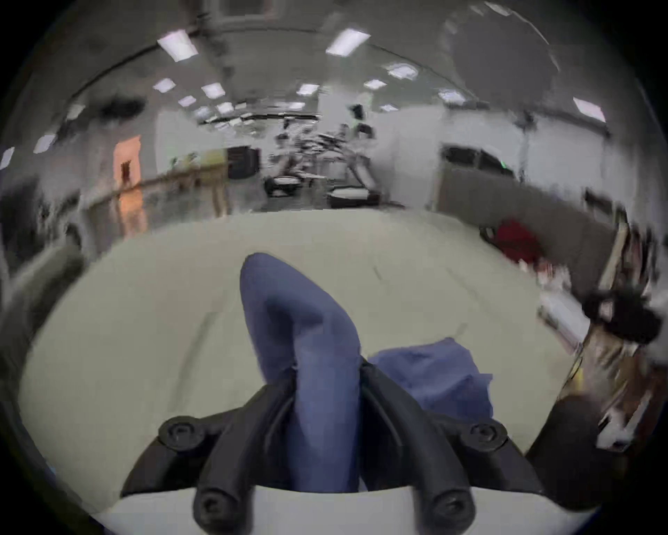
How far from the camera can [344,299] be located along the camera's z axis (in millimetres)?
386

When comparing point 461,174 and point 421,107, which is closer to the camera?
point 461,174

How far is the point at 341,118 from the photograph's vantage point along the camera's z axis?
15.165 feet

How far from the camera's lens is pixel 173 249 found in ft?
1.985

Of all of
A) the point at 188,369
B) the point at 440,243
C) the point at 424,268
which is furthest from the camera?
the point at 440,243

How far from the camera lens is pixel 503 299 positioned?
374mm

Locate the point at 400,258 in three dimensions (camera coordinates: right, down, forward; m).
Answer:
(0.191, -0.029, 0.551)

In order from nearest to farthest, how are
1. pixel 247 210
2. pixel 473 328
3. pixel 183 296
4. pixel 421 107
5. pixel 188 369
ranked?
pixel 188 369 → pixel 473 328 → pixel 183 296 → pixel 421 107 → pixel 247 210

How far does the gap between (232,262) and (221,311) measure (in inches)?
8.33

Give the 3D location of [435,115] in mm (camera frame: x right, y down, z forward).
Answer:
(1369, -2071, 1933)

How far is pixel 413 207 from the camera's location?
2808 millimetres

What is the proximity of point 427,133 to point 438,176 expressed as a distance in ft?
5.881

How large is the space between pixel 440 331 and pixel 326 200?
7.976 ft

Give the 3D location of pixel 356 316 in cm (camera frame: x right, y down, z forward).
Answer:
(4.0, 8.6, 34.5)

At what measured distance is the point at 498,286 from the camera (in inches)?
16.64

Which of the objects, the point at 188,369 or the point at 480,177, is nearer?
the point at 188,369

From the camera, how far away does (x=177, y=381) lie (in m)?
0.200

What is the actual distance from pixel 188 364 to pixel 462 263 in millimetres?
714

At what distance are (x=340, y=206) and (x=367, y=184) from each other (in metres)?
0.498

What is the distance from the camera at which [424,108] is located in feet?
6.646

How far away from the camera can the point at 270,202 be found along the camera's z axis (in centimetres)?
344.3

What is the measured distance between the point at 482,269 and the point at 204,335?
2.380 ft

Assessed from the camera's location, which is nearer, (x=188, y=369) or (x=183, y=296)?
(x=188, y=369)
